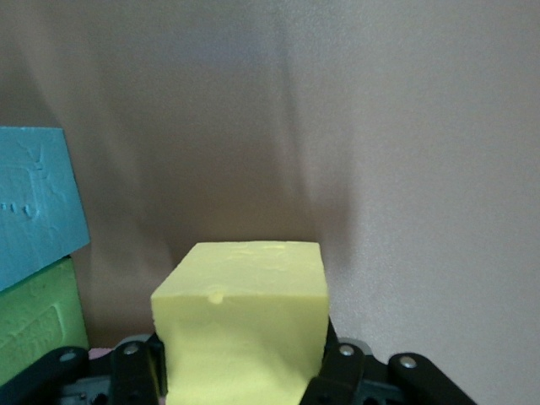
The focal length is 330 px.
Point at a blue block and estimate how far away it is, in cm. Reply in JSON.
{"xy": [42, 215], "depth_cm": 14.5}
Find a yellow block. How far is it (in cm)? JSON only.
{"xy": [240, 310], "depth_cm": 11.2}
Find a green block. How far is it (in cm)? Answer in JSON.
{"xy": [42, 321], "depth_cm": 15.7}
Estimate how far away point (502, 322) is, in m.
0.173
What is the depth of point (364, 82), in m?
0.151
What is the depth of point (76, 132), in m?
0.163
